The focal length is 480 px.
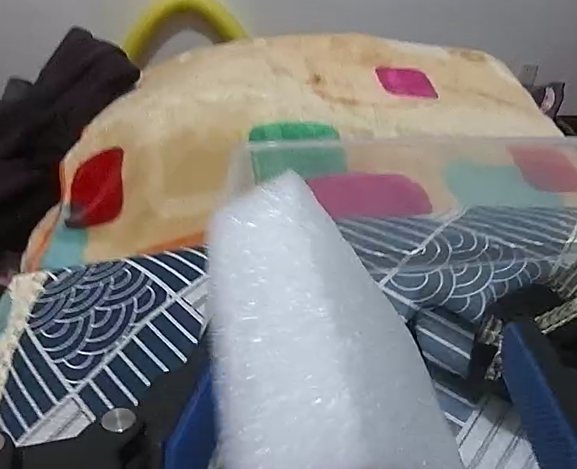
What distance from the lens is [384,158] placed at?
0.697 feet

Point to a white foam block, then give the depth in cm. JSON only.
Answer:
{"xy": [320, 356], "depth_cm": 9.0}

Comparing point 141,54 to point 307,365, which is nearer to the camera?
point 307,365

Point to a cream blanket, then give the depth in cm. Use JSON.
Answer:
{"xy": [312, 92], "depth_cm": 62.1}

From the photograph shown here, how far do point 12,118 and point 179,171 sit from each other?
39.8cm

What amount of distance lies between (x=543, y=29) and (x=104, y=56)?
5.161 feet

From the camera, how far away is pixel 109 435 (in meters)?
0.076

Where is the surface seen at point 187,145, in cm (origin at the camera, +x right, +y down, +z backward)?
(-11.1, -9.4, -50.5)

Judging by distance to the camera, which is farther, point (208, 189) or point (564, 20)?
point (564, 20)

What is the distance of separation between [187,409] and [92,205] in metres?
0.466

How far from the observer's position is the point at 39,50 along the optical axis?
1.325 m

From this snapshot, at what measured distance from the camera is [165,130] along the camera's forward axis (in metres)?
0.516

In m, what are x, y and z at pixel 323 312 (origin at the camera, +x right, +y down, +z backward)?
(0.007, 0.016, -0.096)

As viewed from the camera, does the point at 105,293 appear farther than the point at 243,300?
Yes

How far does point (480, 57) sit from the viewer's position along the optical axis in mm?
812

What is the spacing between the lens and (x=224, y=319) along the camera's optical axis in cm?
10.2

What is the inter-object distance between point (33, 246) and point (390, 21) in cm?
134.0

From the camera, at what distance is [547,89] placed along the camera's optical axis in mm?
1439

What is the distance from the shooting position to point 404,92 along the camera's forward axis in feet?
2.208
